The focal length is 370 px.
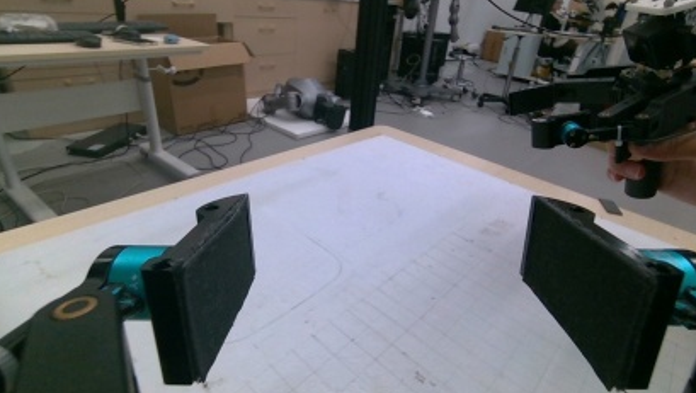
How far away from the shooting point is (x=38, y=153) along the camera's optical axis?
1.989 metres

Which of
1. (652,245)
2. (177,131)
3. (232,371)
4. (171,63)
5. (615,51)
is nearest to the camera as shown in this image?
(232,371)

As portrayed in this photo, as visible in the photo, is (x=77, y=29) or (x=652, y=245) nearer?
(x=652, y=245)

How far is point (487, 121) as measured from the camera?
3215mm

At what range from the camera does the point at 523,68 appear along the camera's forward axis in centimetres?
380.5

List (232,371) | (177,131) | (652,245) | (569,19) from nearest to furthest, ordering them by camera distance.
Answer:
(232,371)
(652,245)
(177,131)
(569,19)

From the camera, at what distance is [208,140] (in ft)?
7.502

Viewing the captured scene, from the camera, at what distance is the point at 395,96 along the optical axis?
12.102ft

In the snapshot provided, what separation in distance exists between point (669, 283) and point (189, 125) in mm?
2538

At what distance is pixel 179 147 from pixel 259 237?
201.3 centimetres

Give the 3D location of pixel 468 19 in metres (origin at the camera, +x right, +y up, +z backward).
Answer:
(1.264, 1.852, -3.844)

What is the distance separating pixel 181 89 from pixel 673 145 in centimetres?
235.6

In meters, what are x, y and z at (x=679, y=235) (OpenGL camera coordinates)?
(0.438, -0.052, -0.477)

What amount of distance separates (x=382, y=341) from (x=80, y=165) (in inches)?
84.31

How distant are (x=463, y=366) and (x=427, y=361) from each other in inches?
1.06

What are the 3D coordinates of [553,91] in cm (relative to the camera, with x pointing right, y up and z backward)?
(18.9, 9.7, -33.6)

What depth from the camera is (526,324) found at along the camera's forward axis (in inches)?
12.37

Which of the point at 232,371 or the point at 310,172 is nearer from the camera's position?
the point at 232,371

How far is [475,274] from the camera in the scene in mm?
368

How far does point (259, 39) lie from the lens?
2791mm

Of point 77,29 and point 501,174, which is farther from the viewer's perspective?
point 77,29

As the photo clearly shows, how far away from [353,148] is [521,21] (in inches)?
151.37

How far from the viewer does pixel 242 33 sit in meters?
2.682
